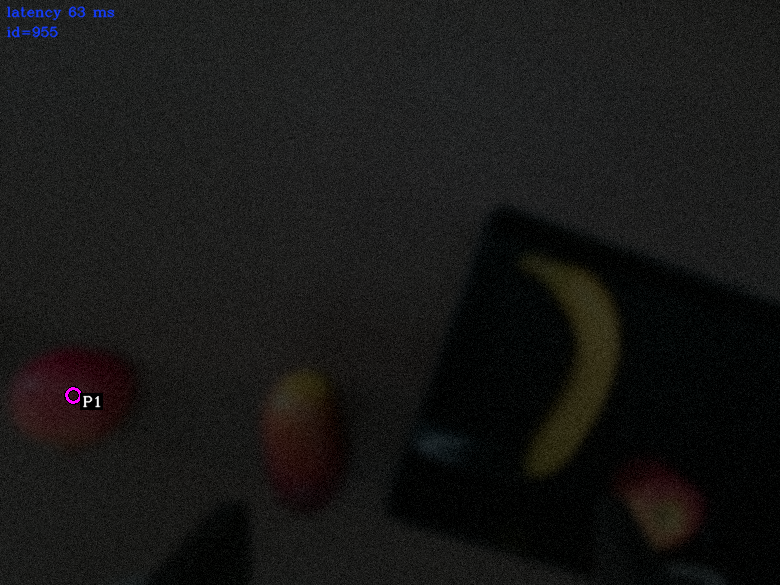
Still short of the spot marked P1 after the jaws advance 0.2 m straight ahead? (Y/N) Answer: Y
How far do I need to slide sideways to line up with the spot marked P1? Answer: It's 0.283 m to the left.
